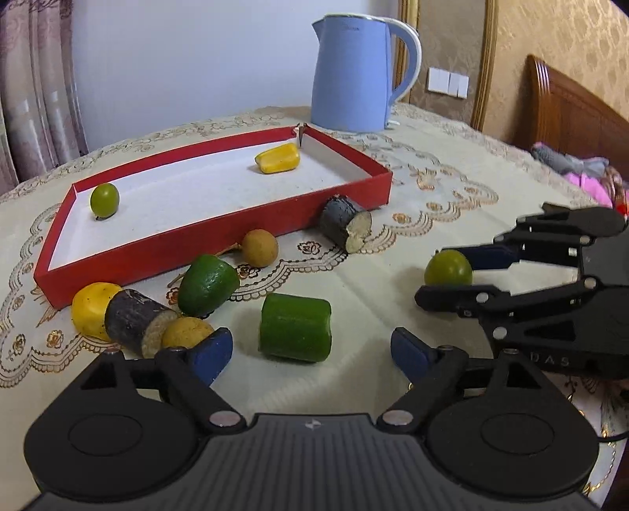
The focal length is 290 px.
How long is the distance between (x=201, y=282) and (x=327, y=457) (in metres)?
0.137

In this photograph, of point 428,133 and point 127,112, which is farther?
point 127,112

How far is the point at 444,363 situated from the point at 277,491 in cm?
6.9

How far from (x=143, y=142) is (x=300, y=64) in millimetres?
759

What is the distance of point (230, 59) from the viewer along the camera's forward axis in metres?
0.871

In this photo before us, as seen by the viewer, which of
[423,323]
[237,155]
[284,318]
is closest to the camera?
[284,318]

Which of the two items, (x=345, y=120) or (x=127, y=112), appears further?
(x=127, y=112)

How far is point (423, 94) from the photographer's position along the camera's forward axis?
886 millimetres

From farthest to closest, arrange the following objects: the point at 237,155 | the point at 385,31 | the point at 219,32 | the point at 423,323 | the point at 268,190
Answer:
the point at 219,32 → the point at 385,31 → the point at 237,155 → the point at 268,190 → the point at 423,323

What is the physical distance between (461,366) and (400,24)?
559 millimetres

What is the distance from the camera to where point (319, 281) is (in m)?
0.203

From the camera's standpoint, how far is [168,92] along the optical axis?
0.902m

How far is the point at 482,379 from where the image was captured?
7.9 cm

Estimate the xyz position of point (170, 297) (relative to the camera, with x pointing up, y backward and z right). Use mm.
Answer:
(-25, -183, -97)

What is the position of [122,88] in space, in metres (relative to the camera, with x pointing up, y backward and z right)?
(0.687, -0.836, -0.757)

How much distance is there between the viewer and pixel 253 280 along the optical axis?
0.659ft

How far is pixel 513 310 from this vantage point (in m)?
0.119

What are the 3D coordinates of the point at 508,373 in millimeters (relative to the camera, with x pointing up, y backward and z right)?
(-37, -76, 65)

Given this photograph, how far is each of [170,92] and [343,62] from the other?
0.830 m

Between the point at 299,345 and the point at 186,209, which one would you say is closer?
the point at 299,345

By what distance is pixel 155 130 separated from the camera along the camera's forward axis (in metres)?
0.986

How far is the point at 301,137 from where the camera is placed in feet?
1.258

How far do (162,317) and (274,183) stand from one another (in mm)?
208
